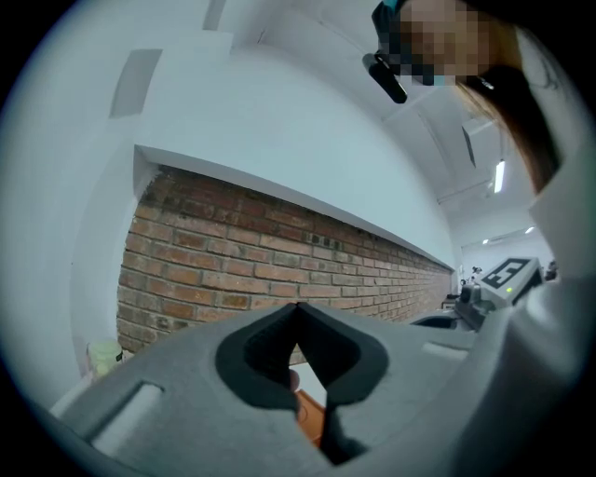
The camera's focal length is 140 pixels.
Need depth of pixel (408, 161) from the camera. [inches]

60.4 inches

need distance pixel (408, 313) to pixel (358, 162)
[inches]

52.0 inches

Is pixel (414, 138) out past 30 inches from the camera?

yes

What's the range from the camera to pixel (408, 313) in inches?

38.5 inches

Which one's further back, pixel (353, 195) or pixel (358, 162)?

pixel (358, 162)

